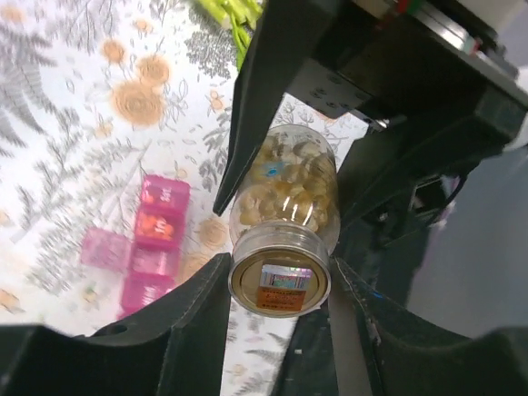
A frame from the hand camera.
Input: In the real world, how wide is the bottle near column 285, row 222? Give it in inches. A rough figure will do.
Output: Somewhere near 2 inches.
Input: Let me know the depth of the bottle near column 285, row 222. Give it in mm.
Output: Around 138 millimetres.
